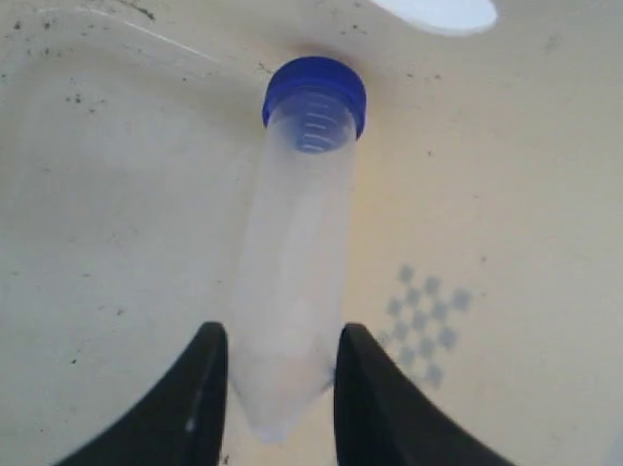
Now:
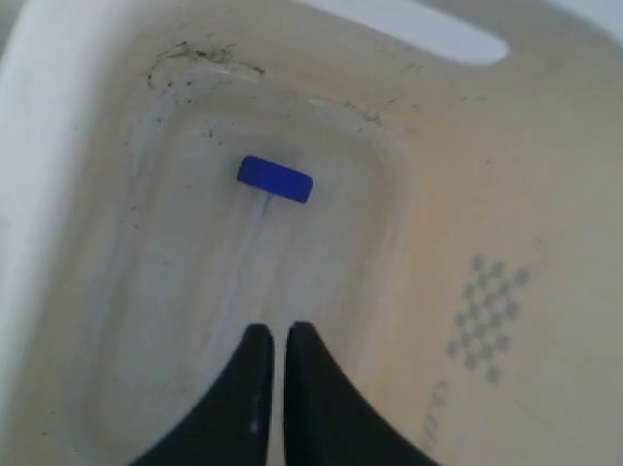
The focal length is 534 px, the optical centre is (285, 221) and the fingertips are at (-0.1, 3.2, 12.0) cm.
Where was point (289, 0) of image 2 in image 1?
out of view
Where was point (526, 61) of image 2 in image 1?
[519, 33]
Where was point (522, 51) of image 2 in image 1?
[515, 19]
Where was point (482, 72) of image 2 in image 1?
[453, 42]
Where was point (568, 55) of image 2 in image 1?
[575, 31]
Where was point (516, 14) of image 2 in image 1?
out of view
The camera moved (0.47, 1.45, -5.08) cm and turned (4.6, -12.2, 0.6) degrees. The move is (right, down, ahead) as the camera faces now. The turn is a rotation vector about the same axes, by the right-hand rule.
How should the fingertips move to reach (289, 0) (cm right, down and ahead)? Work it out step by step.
In image 1: out of view, so can't triangulate
Depth by eye ~ 14.8 cm
Right of the camera = (x - centre x) * depth / focal length = (289 - 285) * 14.8 / 534 = 0.1 cm
Down from the camera = (y - centre y) * depth / focal length = (0 - 221) * 14.8 / 534 = -6.1 cm
From the fingertips = (right, down, depth) - fingertips = (0.1, -6.1, 14.8) - (-0.1, 3.2, 12.0) = (0.2, -9.3, 2.8) cm
Between the fingers? no
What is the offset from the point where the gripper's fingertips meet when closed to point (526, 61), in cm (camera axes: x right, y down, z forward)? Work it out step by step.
In image 1: (519, 33)
Lens distortion: small
With the camera's turn undone = (519, 33) rotated by (-4.6, 12.2, -0.6) degrees = (660, 56)
Disparity in x = 660 - 526 = 134 px
Pixels from centre = 660 - 285 = 375 px
Depth = (focal length * move right - pixels from centre * move ahead) / disparity = (534 * 0.47 - 375 * (-5.08)) / 134 = (250.98 - (-1905)) / 134 = 2155.98 / 134 = 16.1 cm
Right of the camera ~ 7.1 cm
Down from the camera ~ -4.7 cm
From the fingertips = (right, down, depth) - fingertips = (7.1, -4.7, 16.1) - (-0.1, 3.2, 12.0) = (7.2, -7.9, 4.1) cm
Between the fingers? no
